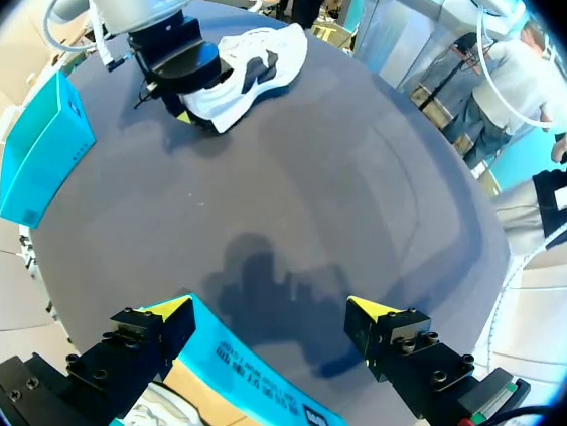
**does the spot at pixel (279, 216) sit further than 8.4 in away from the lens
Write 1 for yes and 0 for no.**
1

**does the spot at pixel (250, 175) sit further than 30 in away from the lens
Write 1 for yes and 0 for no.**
0

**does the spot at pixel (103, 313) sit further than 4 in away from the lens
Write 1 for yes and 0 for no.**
1

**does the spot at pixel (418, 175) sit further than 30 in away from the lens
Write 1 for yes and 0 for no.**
0

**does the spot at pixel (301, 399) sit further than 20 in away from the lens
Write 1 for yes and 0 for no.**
0

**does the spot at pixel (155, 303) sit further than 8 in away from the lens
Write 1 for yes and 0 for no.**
1

